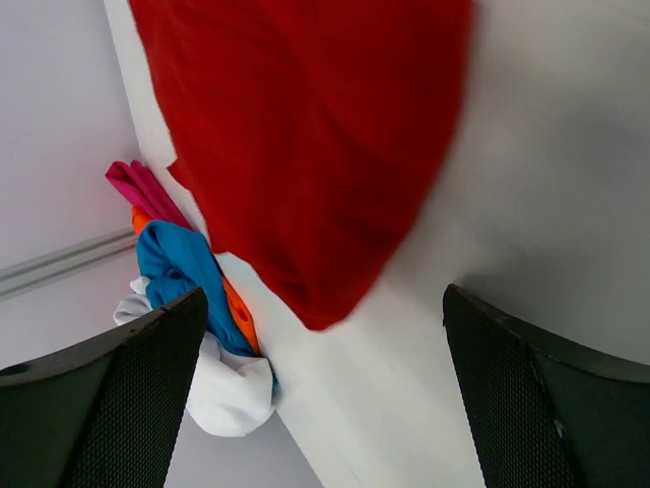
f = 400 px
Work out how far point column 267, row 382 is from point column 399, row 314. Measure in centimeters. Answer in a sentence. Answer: The vector from point column 267, row 382 to point column 399, row 314 has a length of 25.5 cm.
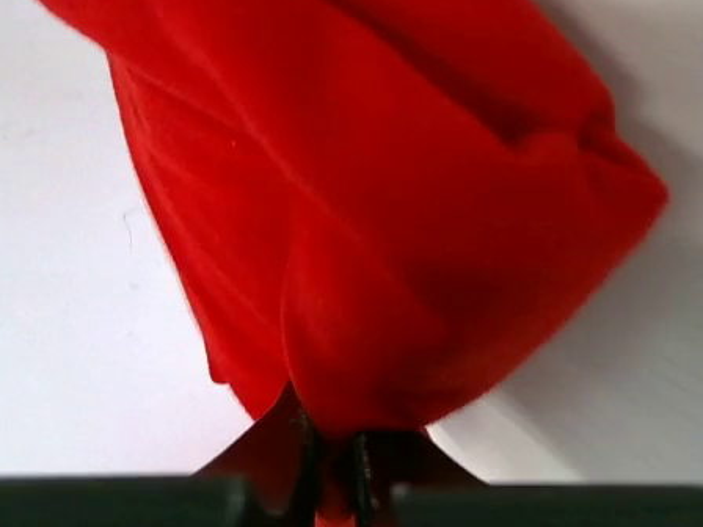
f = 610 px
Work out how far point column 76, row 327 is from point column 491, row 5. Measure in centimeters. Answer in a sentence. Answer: The vector from point column 76, row 327 to point column 491, row 5 has a length of 33.8 cm.
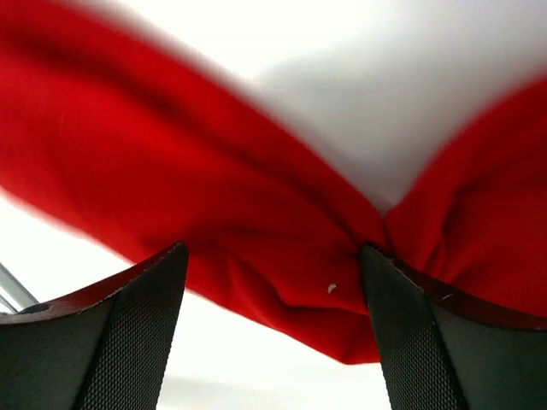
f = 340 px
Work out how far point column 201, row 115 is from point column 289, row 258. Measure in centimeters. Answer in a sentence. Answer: The vector from point column 201, row 115 to point column 289, row 258 has a length of 7.2 cm.
